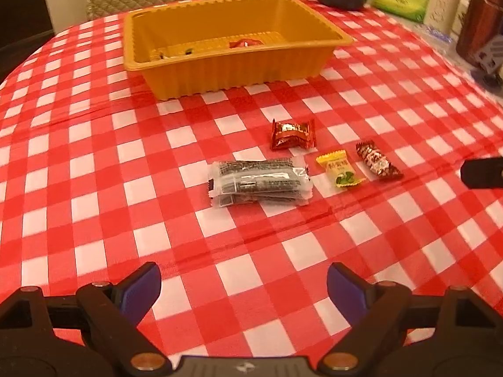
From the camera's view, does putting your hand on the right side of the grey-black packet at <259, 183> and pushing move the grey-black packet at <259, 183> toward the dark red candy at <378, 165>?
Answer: No
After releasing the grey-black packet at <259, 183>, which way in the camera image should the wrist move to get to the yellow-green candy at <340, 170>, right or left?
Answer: Right
